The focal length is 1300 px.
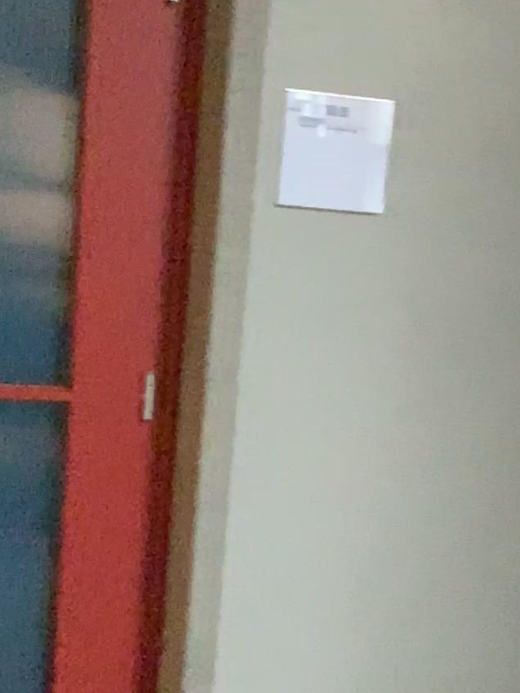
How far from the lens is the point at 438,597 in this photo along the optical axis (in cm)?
269

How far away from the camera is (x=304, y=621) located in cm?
262

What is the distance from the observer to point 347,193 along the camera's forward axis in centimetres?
250

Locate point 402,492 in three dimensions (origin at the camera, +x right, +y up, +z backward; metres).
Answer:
(0.29, -0.30, -2.63)

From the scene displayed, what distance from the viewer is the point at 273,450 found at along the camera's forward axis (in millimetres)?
2549

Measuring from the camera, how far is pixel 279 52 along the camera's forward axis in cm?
241

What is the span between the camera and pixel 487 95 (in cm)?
254

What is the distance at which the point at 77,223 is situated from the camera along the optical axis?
244 cm

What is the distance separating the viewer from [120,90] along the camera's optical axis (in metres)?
2.43

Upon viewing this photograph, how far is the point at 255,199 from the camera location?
2443 millimetres
